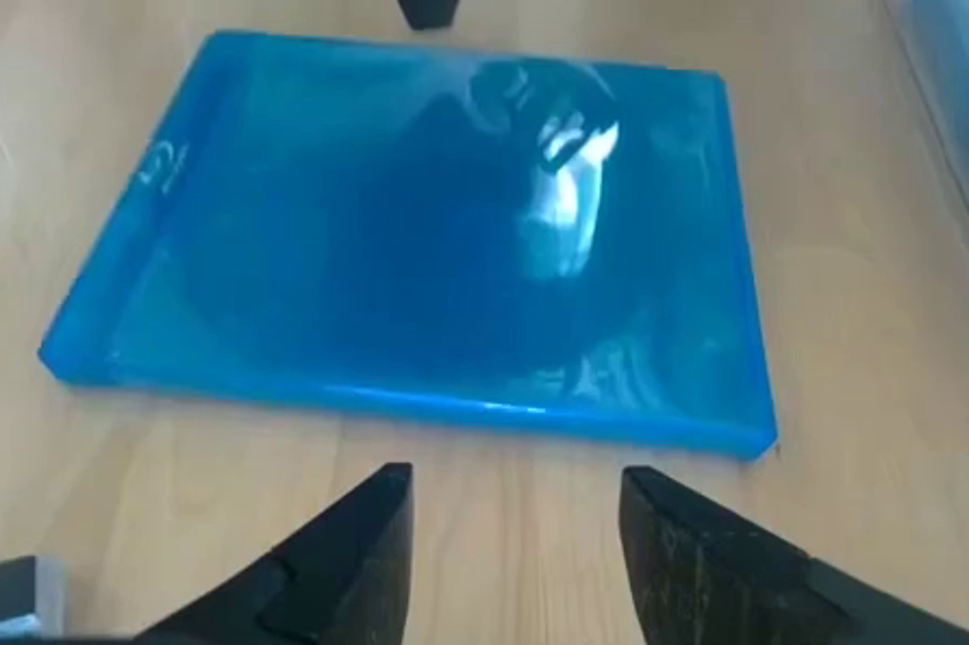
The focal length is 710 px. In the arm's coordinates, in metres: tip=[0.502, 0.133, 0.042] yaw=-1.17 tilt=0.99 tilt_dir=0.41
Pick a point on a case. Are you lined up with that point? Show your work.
Case: at (416, 242)
Going straight down, the gripper lands at: (512, 613)
Gap right in the image ≈ -0.024 m
Gap up in the image ≈ 0.102 m
Image right, in the arm's axes = (cos(yaw), sin(yaw)) = (cos(-1.17), sin(-1.17)) = (0.390, -0.921)
Image up, in the arm's axes = (-sin(yaw), cos(yaw)) = (0.921, 0.390)
Move = gap right × image right + gap up × image up = -0.024 × (0.390, -0.921) + 0.102 × (0.921, 0.390) = (0.085, 0.062) m
Target = tip + move = (0.502, 0.133) + (0.085, 0.062) = (0.587, 0.195) m
Distance to move = √(0.085² + 0.062²) = 0.105 m
Lined up (within 0.02 m)? 0.105 ≥ 0.02, so no
